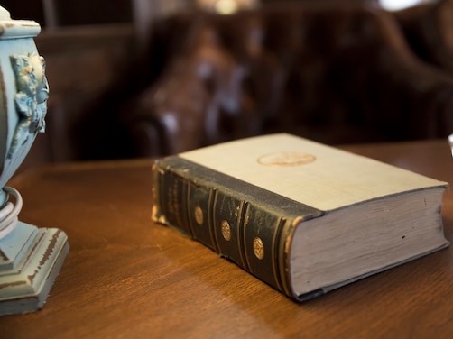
The depth of the book spine is 71.4 cm.
The depth of the old book at (x=298, y=209) is 66.2 cm.
The depth of pixel (x=241, y=271) is 71.3 cm.
The depth of pixel (x=267, y=208) is 67.3 cm.
The depth of pixel (x=227, y=215) is 71.6 cm.
The depth of pixel (x=66, y=270) is 73.0 cm.
distance from the old book at (x=298, y=209) to the book spine at (x=229, y=218) is roughly 7.8 cm
